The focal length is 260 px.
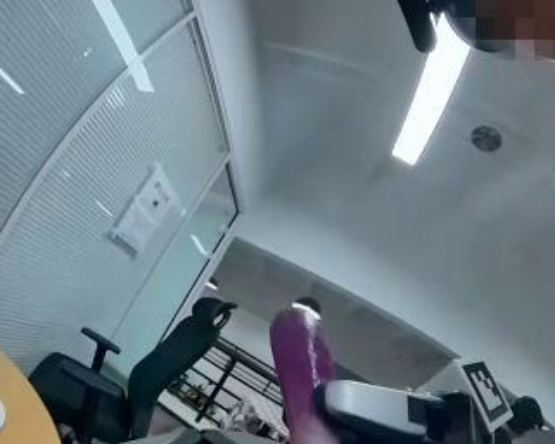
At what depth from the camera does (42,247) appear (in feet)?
2.693

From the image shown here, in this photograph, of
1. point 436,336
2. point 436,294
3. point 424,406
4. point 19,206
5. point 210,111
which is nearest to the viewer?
point 424,406

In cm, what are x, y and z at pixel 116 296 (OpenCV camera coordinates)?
(-100.6, 43.7, 138.8)

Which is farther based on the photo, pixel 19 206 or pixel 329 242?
pixel 329 242

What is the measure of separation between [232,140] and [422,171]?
175.4 centimetres

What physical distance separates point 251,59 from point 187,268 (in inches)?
72.02

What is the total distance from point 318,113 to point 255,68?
78.4 cm

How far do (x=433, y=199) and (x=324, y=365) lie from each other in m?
2.961

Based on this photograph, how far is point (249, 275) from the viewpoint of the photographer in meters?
5.182

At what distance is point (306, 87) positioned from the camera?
2478 millimetres

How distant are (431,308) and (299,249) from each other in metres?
1.602

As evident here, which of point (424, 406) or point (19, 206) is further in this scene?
point (19, 206)

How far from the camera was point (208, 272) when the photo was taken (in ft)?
8.886

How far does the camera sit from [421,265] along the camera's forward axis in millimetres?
3017

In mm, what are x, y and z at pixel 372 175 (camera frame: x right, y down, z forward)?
(985, -499, 2866)

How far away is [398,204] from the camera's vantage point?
9.635 feet

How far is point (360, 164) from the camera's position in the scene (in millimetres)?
2853

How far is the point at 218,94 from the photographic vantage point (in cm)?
173.9

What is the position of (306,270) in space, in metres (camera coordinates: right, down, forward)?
(0.322, 0.502, 2.822)

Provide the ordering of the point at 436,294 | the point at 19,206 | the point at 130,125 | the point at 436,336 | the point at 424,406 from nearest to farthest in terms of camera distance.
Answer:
the point at 424,406, the point at 19,206, the point at 130,125, the point at 436,336, the point at 436,294

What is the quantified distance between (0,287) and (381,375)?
610.6 cm

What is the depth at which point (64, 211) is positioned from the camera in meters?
0.905
